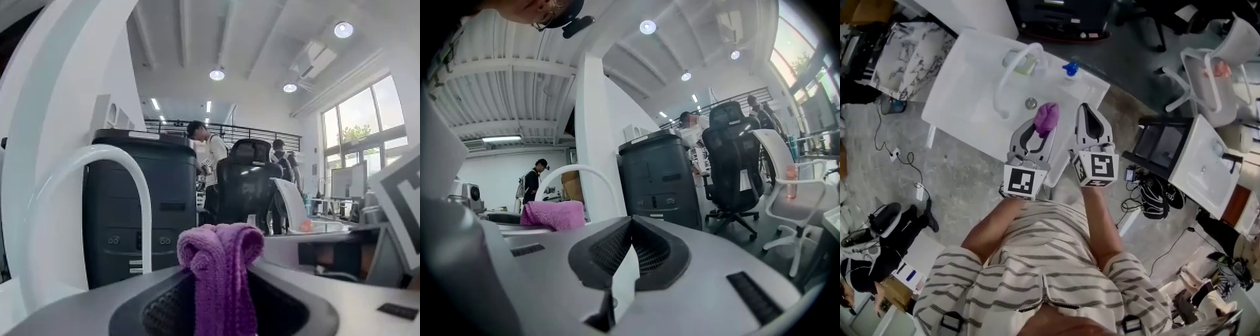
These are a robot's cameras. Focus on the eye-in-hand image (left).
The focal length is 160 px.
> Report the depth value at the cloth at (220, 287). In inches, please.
3.0
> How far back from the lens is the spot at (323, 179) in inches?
198.2
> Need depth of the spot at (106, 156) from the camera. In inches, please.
5.4
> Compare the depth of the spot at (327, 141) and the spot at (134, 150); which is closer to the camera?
spot at (134, 150)
